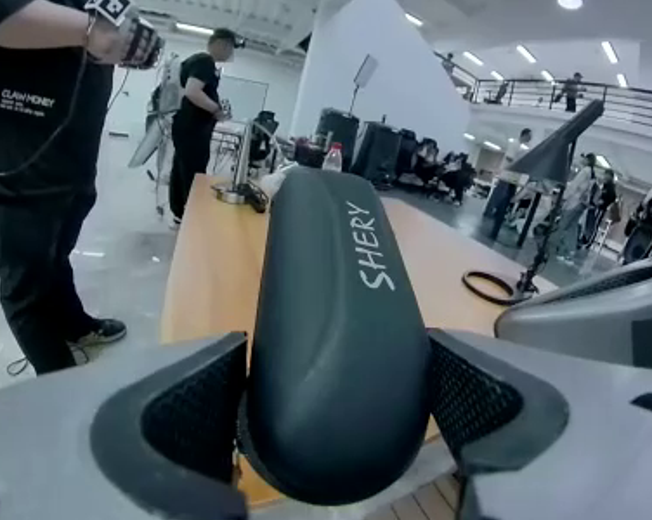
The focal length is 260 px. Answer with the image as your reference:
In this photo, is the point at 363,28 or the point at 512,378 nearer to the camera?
the point at 512,378

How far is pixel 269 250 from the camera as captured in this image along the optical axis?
0.12 meters

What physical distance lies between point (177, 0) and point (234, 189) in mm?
5352

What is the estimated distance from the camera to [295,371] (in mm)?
86

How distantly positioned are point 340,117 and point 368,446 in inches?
143.11

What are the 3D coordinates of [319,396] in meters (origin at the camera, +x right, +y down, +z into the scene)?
(-0.002, 0.043, 0.081)

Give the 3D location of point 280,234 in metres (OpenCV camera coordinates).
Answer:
(-0.021, -0.011, 0.119)

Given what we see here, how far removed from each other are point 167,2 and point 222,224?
5.54 metres

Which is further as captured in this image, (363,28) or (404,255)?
(363,28)

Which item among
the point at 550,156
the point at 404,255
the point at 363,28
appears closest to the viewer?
the point at 550,156

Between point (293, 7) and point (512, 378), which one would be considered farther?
point (293, 7)

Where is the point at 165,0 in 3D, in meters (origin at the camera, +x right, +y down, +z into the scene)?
(-2.954, -4.383, 2.793)

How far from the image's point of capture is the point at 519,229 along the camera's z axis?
9.589 ft

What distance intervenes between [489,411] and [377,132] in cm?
402.7

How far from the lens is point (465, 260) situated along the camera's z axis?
72.6 centimetres

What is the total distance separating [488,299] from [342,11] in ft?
13.12

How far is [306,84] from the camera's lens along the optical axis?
2.86m

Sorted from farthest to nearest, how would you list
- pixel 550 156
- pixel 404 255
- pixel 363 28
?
pixel 363 28, pixel 404 255, pixel 550 156

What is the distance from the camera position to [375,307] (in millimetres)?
100

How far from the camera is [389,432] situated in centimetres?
8.4

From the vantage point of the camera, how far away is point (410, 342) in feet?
0.31

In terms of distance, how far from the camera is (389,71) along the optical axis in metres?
3.36

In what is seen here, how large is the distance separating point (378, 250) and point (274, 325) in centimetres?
5.2
